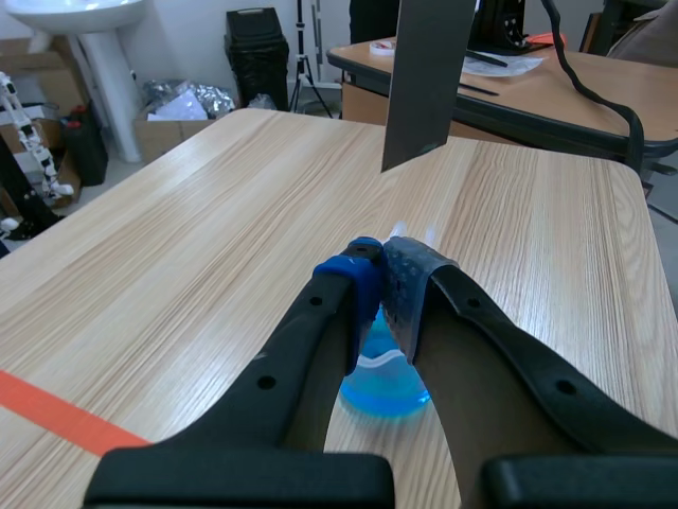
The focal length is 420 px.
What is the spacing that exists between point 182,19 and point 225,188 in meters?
2.164

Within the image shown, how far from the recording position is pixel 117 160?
7.454 ft

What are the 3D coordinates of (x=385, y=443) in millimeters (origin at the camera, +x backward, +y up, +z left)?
(-265, -116, -27)

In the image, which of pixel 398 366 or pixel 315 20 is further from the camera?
pixel 315 20

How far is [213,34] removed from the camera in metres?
2.266

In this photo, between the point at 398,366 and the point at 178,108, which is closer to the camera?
the point at 398,366

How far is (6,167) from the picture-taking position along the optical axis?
4.857 ft

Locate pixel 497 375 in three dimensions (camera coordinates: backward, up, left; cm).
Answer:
(-7.4, -2.0, -2.8)

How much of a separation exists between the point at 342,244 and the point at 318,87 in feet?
7.753

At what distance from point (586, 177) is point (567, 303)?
24.3cm

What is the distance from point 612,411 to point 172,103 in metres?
2.431

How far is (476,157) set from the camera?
56.3cm

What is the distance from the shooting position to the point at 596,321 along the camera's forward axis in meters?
0.339

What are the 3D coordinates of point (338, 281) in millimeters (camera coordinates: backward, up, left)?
(-101, -5, 1)

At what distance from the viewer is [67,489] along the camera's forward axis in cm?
24.6

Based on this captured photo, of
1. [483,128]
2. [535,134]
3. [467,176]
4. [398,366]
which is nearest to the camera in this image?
[398,366]

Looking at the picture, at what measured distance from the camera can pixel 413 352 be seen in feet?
0.370

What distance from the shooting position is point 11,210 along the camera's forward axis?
1642 millimetres

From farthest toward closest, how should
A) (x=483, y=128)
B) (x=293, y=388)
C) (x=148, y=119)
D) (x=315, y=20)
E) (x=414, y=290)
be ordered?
(x=315, y=20) → (x=148, y=119) → (x=483, y=128) → (x=414, y=290) → (x=293, y=388)

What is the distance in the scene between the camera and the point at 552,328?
33.5 centimetres

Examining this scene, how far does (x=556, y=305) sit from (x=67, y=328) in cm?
41.2

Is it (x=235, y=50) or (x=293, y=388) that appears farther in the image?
(x=235, y=50)

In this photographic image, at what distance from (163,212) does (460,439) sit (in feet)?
1.495
